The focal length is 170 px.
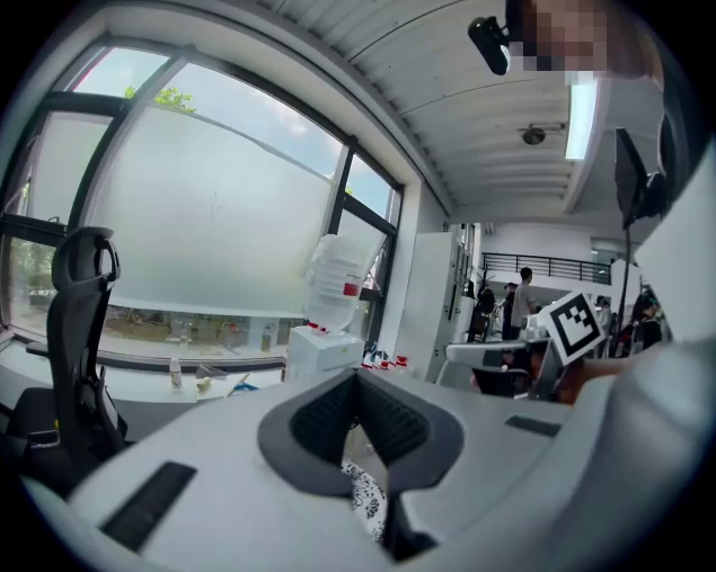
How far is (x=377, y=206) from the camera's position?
1.881 m

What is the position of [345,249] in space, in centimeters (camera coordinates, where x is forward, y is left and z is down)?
(74.5, 5.5, -16.4)

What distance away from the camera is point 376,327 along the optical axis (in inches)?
78.00

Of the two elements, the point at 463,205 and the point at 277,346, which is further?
the point at 463,205

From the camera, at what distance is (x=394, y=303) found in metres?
1.891

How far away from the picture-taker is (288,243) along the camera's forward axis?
3.882 ft

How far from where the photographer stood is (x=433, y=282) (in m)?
1.614

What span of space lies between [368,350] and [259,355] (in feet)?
3.479

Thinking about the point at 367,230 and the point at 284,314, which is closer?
the point at 284,314

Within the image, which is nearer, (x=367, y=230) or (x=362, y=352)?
(x=362, y=352)

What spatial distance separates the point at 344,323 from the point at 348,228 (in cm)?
106.7

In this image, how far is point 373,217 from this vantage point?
1718 millimetres

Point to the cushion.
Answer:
(365,498)

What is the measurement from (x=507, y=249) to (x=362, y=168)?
5.696 metres

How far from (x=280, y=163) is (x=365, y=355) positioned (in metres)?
1.837

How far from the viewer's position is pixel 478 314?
8.464ft

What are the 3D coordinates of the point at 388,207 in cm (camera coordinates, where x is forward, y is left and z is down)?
(203.3, -38.8, -100.0)

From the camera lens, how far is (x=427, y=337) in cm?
156.4
